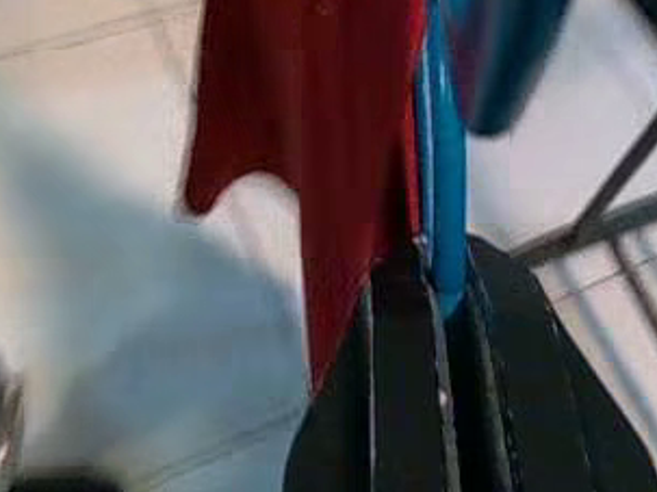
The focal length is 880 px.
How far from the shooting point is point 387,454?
0.237 feet

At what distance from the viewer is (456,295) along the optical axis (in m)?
0.089

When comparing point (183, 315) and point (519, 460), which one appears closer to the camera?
point (519, 460)

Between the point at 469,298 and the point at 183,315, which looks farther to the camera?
the point at 183,315

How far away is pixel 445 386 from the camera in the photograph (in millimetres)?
78

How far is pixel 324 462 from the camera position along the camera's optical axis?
0.248ft

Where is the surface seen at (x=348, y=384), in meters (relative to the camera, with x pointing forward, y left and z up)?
(0.082, -0.002, -0.012)

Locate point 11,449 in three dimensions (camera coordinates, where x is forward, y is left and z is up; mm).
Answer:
(635, 219, -140)

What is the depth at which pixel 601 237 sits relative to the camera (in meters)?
0.840

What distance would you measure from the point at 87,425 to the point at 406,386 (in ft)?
2.878

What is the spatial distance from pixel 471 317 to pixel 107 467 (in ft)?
2.826

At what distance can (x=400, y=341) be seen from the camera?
8.2 cm

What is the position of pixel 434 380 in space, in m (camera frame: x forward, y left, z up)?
(0.078, -0.009, -0.012)

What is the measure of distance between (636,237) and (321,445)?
0.965 metres

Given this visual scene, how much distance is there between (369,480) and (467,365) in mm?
17

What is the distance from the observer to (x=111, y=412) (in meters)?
0.909

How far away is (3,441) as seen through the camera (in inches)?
24.15

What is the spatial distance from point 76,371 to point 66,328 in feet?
0.156

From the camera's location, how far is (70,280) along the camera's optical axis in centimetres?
95.2

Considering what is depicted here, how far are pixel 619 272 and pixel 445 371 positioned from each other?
944 millimetres
